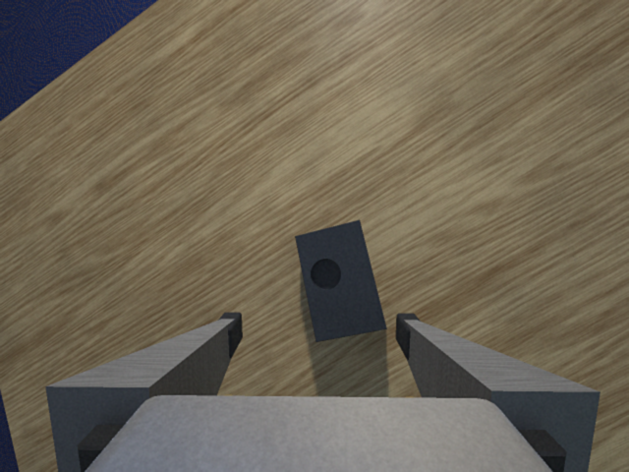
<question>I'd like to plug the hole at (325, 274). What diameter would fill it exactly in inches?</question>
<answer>0.8 inches</answer>
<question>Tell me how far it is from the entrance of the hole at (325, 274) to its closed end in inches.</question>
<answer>0.3 inches</answer>
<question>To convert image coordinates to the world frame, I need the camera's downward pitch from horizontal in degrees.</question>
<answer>75 degrees</answer>
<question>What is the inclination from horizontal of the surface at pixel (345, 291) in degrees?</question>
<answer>0 degrees</answer>
